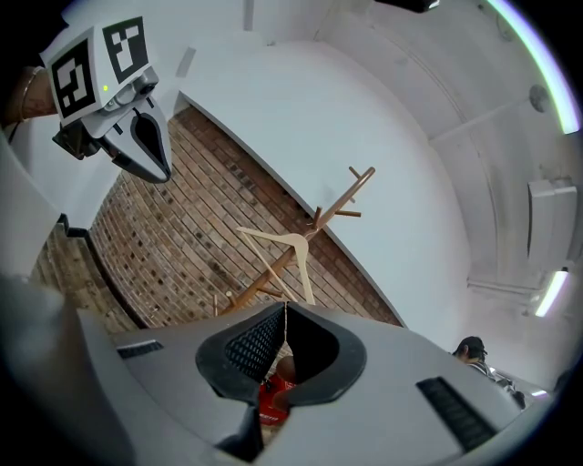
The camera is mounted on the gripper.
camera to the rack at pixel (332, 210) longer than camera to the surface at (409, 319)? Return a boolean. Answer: False
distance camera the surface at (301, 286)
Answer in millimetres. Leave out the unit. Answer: 783
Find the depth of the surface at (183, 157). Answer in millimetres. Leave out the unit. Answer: 668
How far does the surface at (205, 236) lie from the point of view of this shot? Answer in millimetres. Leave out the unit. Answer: 692
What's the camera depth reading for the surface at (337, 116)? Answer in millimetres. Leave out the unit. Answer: 712
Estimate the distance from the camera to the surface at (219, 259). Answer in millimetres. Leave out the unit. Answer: 703
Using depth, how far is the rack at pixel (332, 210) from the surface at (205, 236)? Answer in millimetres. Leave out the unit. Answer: 669
